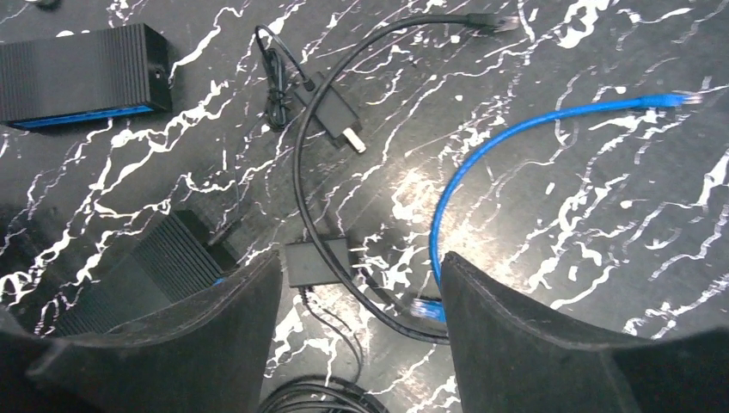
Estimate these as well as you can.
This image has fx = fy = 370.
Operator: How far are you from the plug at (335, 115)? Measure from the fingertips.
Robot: 15.6 cm
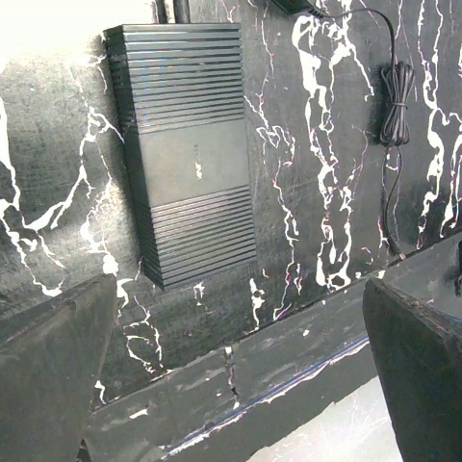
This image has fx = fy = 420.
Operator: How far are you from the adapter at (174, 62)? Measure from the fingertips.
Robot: 12.2 cm
